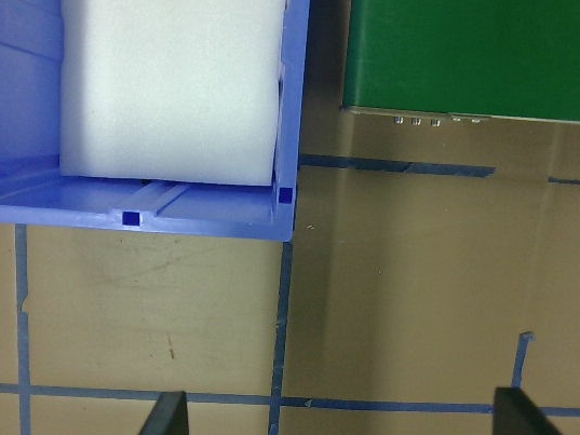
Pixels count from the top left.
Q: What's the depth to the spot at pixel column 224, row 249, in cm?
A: 46.3 centimetres.
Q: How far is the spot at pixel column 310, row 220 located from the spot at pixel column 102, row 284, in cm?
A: 20.2 centimetres.
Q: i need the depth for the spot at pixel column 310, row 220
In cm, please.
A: 45.9 centimetres.
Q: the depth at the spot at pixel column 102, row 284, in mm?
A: 467 millimetres.
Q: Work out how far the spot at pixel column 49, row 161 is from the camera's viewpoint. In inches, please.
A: 15.4 inches.
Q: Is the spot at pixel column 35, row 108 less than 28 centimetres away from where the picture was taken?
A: No.
